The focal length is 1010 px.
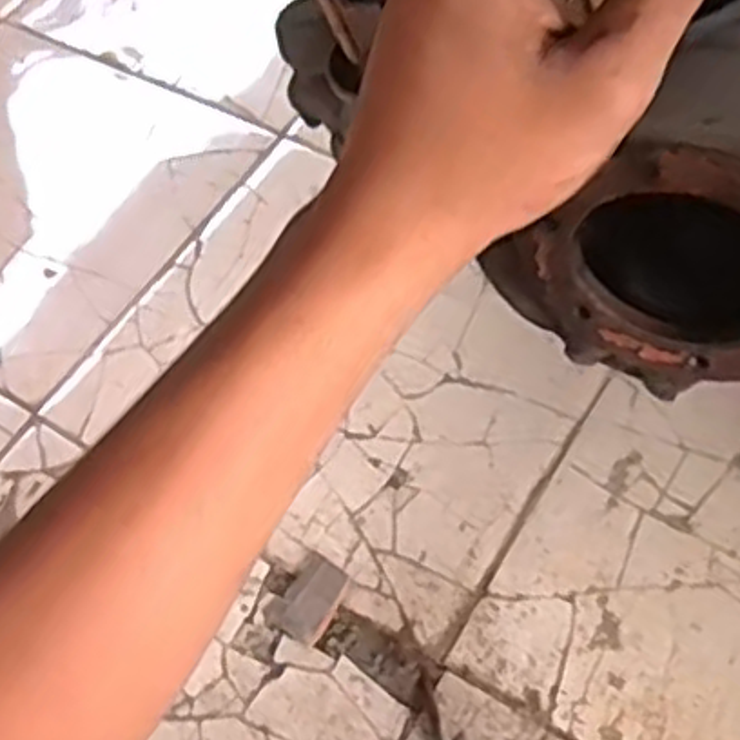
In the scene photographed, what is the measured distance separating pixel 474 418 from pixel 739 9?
1.667 ft

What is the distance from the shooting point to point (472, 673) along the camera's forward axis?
72.4cm

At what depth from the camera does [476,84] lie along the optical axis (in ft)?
0.832

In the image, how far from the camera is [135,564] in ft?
0.879

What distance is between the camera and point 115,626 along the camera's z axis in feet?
0.877

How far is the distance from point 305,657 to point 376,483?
0.149 meters

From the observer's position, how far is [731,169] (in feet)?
1.338

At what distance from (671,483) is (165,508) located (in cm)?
61.2

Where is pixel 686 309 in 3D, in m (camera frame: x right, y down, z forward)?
(0.147, -0.029, 0.510)

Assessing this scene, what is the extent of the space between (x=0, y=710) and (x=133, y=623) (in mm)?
42

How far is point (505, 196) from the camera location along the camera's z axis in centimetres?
27.1

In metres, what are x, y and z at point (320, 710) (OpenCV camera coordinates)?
(-0.037, 0.238, 0.708)

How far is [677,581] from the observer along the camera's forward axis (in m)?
0.768

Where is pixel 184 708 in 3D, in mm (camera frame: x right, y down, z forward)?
(-132, 240, 702)

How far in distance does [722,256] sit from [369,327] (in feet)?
0.896

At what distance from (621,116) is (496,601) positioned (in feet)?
1.791

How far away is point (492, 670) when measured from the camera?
2.380ft

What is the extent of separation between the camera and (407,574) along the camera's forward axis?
0.765 meters
